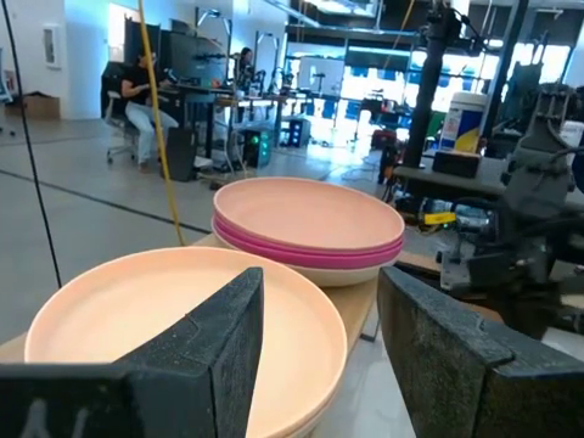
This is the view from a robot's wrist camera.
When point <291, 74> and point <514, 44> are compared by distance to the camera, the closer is point <514, 44>.
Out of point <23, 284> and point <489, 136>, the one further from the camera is point <23, 284>.
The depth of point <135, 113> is 14 feet.
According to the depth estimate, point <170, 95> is 13 feet from the camera.
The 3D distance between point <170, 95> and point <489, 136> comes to 11 feet.
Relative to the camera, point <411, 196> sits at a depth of 4 feet.
